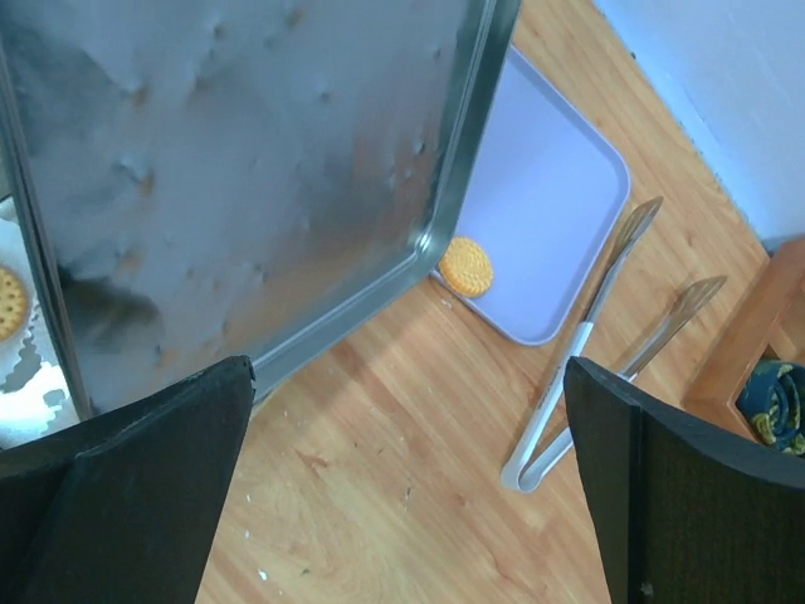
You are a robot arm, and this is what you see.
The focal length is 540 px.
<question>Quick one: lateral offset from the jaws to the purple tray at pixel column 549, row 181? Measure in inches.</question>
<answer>4.4 inches right</answer>
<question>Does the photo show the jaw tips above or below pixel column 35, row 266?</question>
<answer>below</answer>
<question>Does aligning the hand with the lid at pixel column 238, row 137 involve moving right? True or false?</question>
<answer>false</answer>
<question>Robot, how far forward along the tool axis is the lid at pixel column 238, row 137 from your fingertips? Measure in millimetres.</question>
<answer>61 millimetres</answer>
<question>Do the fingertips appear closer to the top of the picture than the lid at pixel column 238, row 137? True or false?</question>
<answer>false</answer>
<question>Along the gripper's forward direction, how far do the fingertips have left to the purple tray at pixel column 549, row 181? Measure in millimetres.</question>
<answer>305 millimetres</answer>
